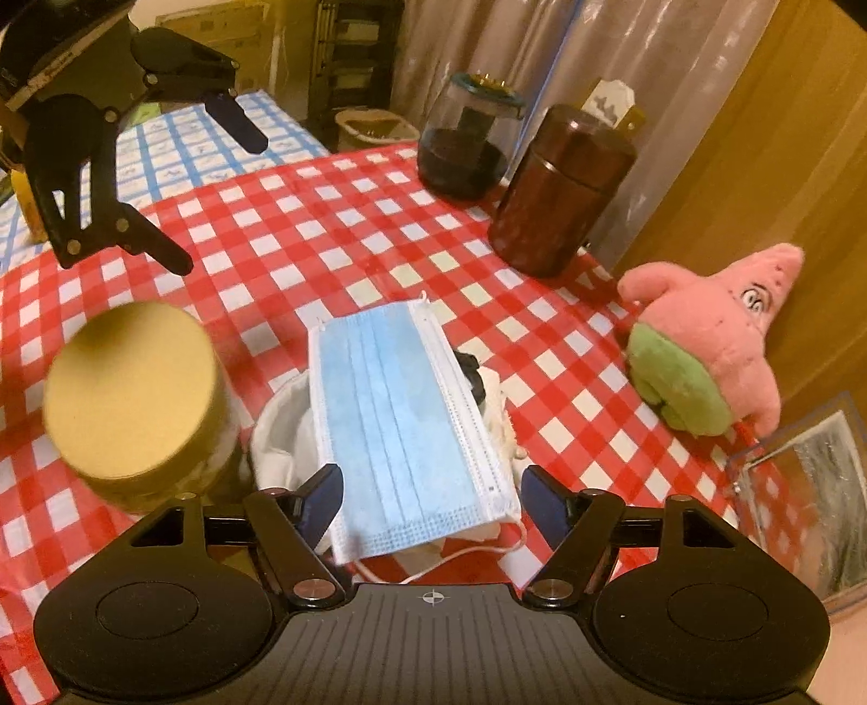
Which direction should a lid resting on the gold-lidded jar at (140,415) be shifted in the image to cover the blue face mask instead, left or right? Right.
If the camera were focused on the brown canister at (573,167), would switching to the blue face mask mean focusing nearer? Yes.
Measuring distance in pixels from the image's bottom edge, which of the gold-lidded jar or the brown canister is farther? The brown canister.
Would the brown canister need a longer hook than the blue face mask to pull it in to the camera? Yes.
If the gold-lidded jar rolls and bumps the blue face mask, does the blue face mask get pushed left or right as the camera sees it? Right.
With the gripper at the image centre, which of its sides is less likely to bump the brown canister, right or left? Left.
